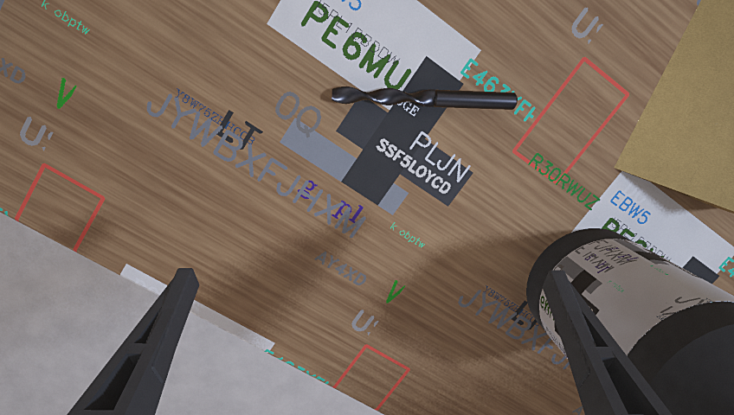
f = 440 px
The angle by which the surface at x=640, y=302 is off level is 90°.
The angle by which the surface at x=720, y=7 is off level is 37°.
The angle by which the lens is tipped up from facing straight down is 16°.
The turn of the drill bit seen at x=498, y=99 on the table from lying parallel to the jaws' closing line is 2°.
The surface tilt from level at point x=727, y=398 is 55°.
